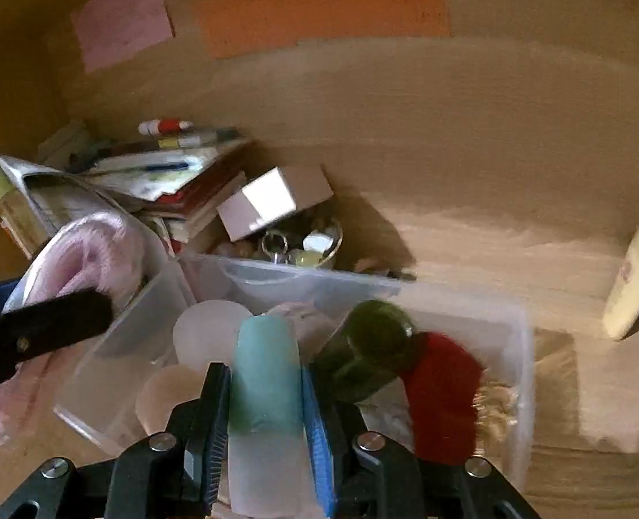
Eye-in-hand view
sensor-to-spot at pixel (x=13, y=328) distance = 8.0 centimetres
line length the spot at pixel (x=57, y=427) to the spot at pixel (x=440, y=395) = 30.5 centimetres
point-to-point distance the spot at pixel (x=190, y=51)–the spot at pixel (x=13, y=328) = 29.3 centimetres
the spot at pixel (x=440, y=395) z distance from camera = 14.7 centimetres
estimated depth of the spot at pixel (x=481, y=94) = 22.2 centimetres
camera range to the spot at pixel (x=190, y=51) = 27.4 centimetres
the spot at pixel (x=295, y=149) depth (from camera) = 30.8 centimetres
